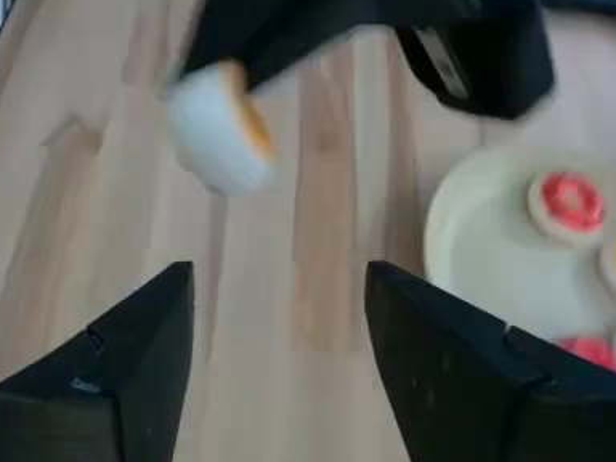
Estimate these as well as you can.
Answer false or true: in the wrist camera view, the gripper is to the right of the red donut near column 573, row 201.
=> False
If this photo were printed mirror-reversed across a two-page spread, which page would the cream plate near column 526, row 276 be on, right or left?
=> Left
